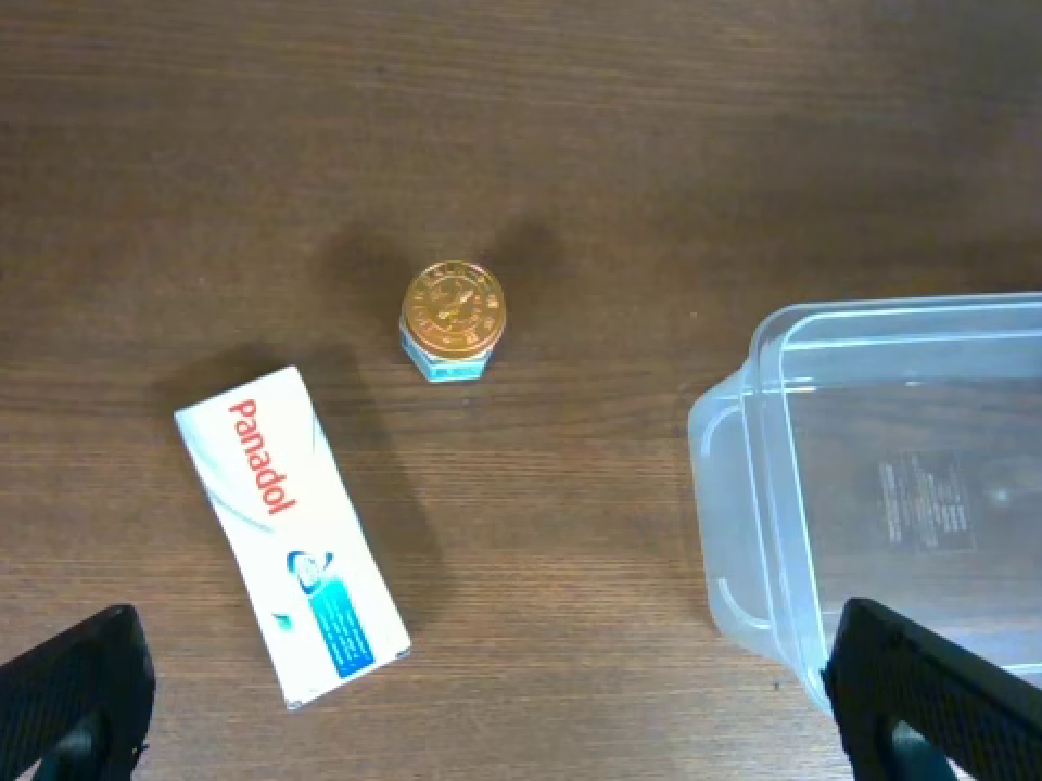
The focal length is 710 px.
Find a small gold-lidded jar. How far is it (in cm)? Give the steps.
Location: (454, 302)
Endpoints: (400, 321), (504, 321)
Span in pixels = 504 − 400 = 104 px
True span ≈ 4.0 cm
Distance from the camera = focal length × true span ÷ span in pixels = 710 × 4.0 ÷ 104 = 27.3 cm
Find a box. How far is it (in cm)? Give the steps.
Location: (250, 430)
Endpoints: (234, 388), (350, 678)
Span in pixels = √((350 − 234)² + (678 − 388)²) = 312 px
True span ≈ 11.9 cm
Distance from the camera = focal length × true span ÷ span in pixels = 710 × 11.9 ÷ 312 = 27.1 cm
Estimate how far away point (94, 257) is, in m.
0.315
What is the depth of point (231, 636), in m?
0.285
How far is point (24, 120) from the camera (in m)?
0.326
